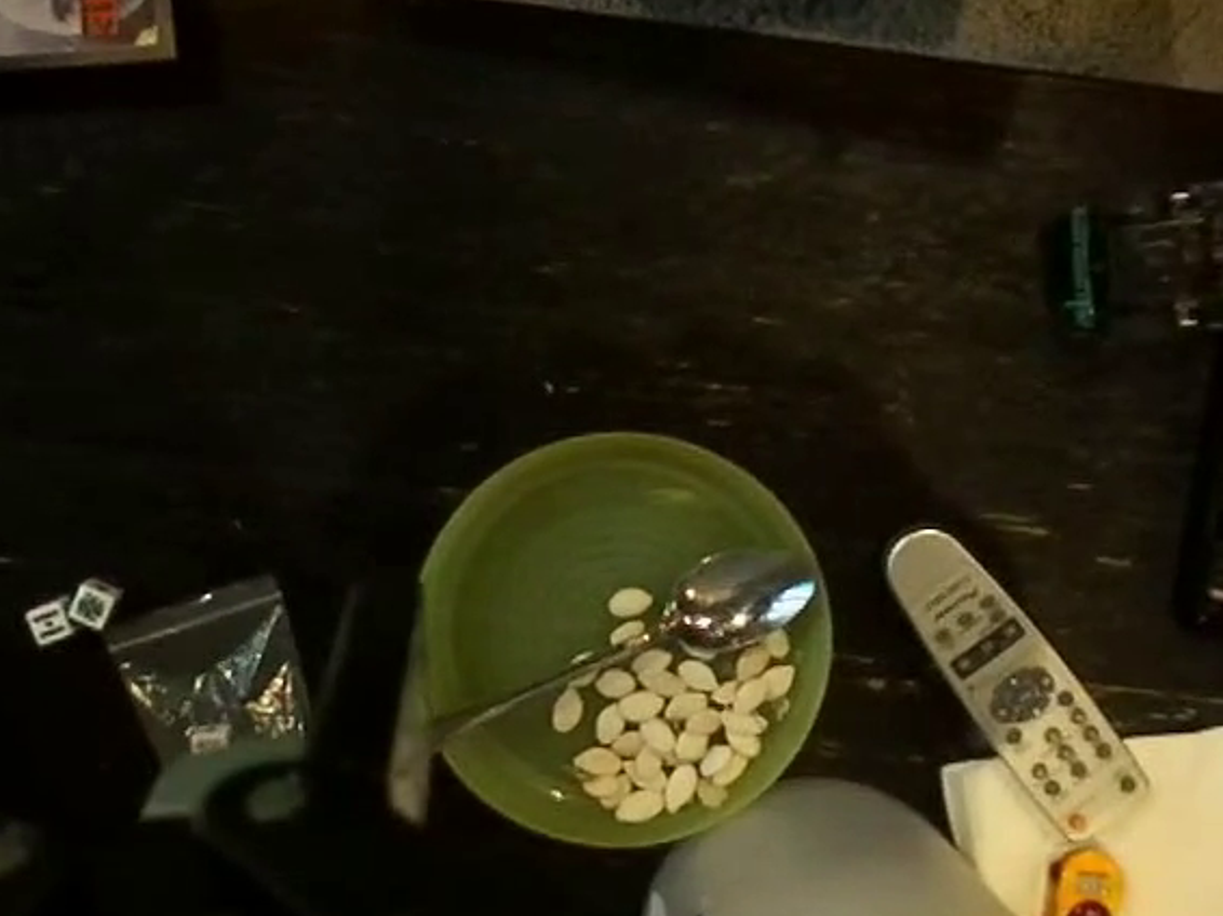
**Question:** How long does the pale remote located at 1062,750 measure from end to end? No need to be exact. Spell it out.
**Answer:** sixteen centimetres

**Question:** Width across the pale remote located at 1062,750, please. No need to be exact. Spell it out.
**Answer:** five centimetres

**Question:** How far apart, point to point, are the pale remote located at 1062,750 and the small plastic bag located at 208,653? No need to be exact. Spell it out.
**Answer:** thirty-eight centimetres

